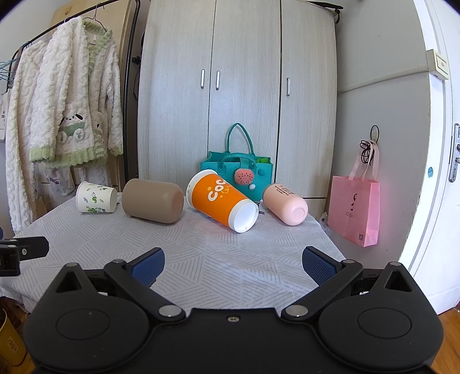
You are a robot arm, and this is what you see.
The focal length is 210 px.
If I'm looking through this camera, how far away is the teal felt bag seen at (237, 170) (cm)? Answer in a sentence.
The teal felt bag seen at (237, 170) sits about 84.7 cm away.
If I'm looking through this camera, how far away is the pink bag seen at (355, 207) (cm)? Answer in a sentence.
The pink bag seen at (355, 207) sits about 80.5 cm away.
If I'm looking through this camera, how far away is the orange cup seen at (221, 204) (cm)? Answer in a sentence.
The orange cup seen at (221, 204) sits about 37.2 cm away.
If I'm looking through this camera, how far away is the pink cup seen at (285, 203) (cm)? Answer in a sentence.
The pink cup seen at (285, 203) sits about 40.2 cm away.
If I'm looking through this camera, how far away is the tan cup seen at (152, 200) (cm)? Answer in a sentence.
The tan cup seen at (152, 200) sits about 36.2 cm away.
